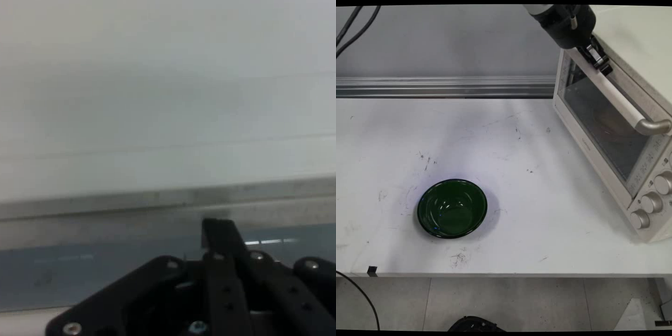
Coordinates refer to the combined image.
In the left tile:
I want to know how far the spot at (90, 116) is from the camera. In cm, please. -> 19 cm
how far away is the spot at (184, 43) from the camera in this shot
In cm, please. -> 22 cm
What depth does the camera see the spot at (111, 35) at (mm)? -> 219 mm
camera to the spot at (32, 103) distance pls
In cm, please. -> 20 cm
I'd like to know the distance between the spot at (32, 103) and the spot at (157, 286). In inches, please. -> 5 in
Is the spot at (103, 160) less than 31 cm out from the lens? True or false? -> True
